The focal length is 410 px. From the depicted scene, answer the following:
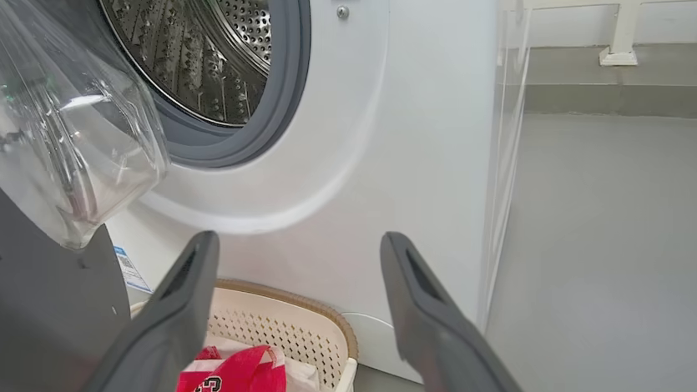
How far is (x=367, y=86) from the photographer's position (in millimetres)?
309

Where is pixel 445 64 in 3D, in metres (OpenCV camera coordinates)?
(0.060, -0.084, 0.268)

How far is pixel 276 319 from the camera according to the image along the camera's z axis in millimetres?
510

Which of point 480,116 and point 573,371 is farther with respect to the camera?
point 573,371

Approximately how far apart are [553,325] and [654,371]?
0.111m

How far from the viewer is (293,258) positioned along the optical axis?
0.452 m

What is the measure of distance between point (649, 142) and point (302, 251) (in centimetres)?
82.2

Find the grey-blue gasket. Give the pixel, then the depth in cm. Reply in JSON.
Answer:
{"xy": [287, 44], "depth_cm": 31.1}

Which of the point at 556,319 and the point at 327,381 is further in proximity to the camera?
the point at 556,319

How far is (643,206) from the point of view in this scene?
762mm

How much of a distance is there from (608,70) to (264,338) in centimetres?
97.5

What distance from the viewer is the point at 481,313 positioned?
1.360 feet

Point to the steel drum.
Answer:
[195, 3]

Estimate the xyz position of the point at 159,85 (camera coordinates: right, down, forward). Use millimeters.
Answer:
(-253, -148, 509)

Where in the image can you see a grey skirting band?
[671, 78]

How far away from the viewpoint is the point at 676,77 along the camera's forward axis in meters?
0.971

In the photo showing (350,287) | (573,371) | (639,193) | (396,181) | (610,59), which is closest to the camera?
(396,181)

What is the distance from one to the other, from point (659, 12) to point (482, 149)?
110.7 centimetres

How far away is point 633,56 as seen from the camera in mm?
1010

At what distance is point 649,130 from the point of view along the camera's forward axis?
94.5 centimetres
